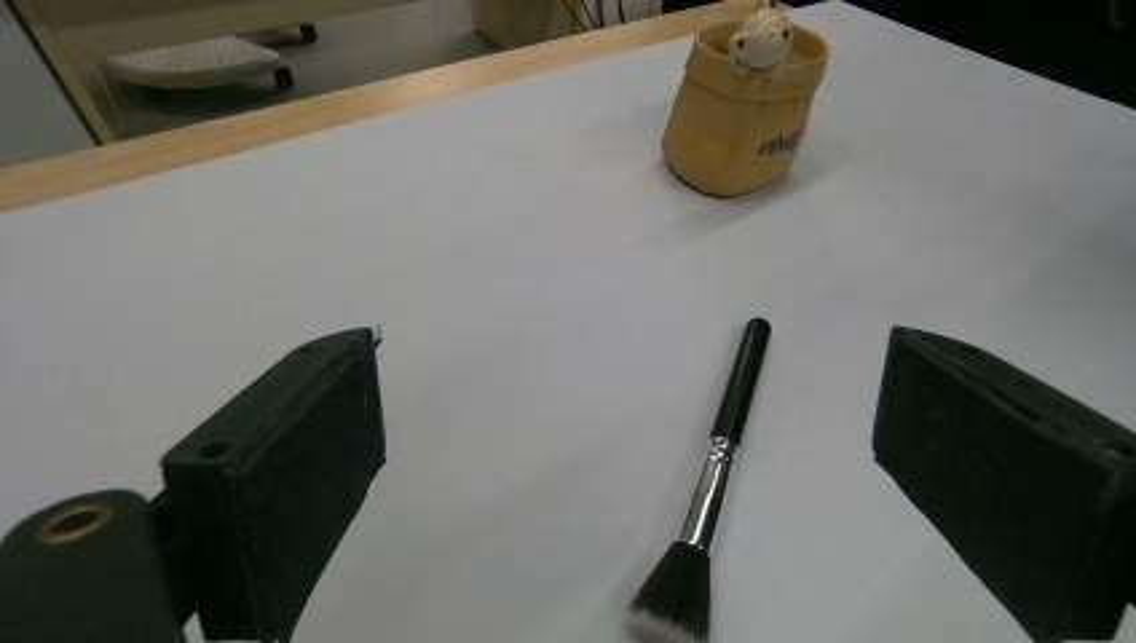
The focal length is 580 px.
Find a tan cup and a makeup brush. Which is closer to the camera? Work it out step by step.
Tan cup: pixel (740, 113), depth ≈ 30.9 cm
Makeup brush: pixel (668, 609), depth ≈ 17.1 cm
Comparison: 17.1 < 30.9
Answer: makeup brush
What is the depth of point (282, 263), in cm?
29.2
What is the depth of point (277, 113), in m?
0.437
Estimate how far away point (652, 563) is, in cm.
19.5
